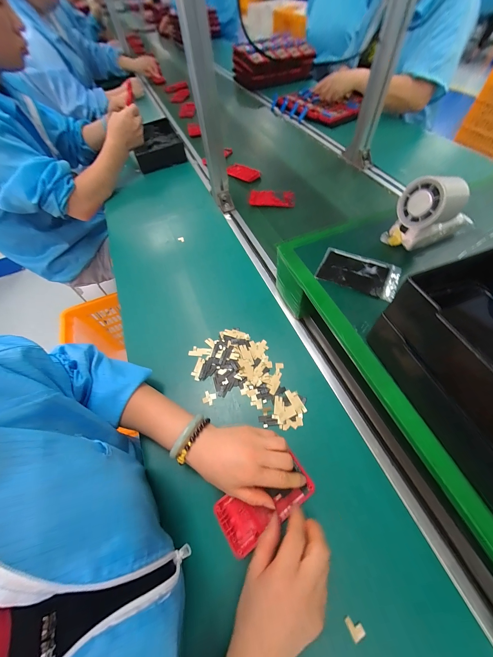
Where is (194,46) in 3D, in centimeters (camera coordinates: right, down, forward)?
(-7.8, -42.4, 35.4)

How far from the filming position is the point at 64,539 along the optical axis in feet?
0.541

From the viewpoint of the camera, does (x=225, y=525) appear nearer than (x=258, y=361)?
Yes

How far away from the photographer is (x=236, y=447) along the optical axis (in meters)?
0.281

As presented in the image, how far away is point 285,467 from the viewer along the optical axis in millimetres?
286

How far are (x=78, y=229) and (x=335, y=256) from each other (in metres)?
0.884

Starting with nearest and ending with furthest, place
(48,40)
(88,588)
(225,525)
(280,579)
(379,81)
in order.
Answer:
(88,588), (280,579), (225,525), (379,81), (48,40)

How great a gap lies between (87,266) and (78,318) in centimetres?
23.1

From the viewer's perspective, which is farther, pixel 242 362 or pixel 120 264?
pixel 120 264

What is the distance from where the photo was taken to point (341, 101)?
34.45 inches

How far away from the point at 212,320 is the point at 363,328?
0.800m

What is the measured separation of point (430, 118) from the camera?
35.82 inches

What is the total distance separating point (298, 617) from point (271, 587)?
30mm

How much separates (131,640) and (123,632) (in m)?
0.011

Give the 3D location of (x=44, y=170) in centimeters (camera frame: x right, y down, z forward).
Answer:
(-52.2, -40.8, 61.0)

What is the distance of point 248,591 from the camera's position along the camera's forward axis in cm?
23.7

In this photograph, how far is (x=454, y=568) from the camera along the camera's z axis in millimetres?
264

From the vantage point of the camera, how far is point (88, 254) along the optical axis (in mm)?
861

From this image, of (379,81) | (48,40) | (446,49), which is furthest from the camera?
(48,40)

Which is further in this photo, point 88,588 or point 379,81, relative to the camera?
point 379,81

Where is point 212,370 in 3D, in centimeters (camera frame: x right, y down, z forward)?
(-5.7, 7.2, 40.5)

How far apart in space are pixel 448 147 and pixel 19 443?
130.4cm

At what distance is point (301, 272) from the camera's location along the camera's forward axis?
1.178ft
